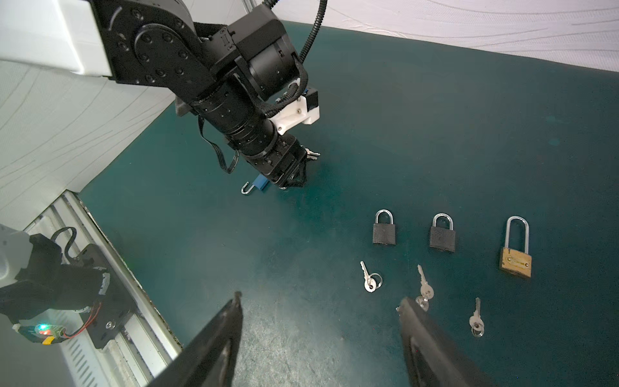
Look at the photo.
farther from viewpoint the brass padlock near x=516, y=258 vs point x=147, y=66 - The brass padlock near x=516, y=258
camera proximity point x=442, y=204 vs point x=325, y=48 - Point x=442, y=204
dist point x=154, y=201 to the brass padlock near x=516, y=258 - 63 cm
